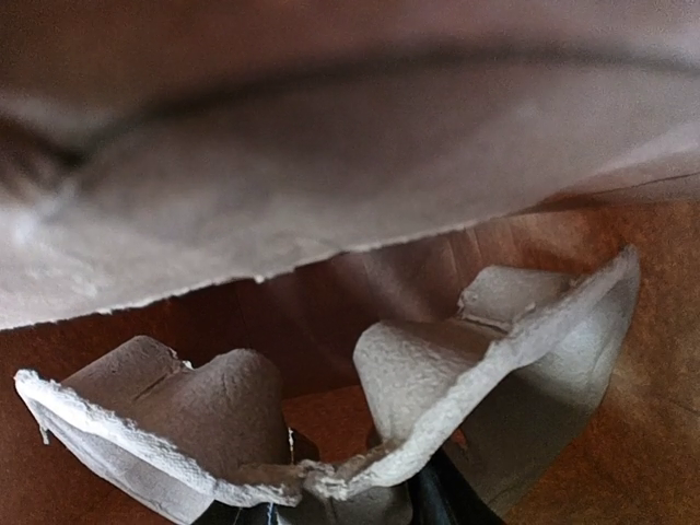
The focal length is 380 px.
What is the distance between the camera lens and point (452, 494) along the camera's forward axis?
63 millimetres

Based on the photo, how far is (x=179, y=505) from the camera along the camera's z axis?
0.100 m

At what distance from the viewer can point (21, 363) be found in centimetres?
12.1

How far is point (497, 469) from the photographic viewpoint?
105mm

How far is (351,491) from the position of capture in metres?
0.066

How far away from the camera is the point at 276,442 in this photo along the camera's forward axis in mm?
82

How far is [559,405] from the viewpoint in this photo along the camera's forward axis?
0.109 meters

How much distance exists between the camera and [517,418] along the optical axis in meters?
0.110

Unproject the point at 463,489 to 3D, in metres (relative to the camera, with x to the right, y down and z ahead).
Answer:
(0.025, 0.046, 0.064)

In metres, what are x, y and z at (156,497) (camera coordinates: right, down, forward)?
(-0.062, 0.079, 0.099)

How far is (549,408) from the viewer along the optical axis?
0.358 feet

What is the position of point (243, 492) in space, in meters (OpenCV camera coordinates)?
(-0.018, 0.043, 0.059)
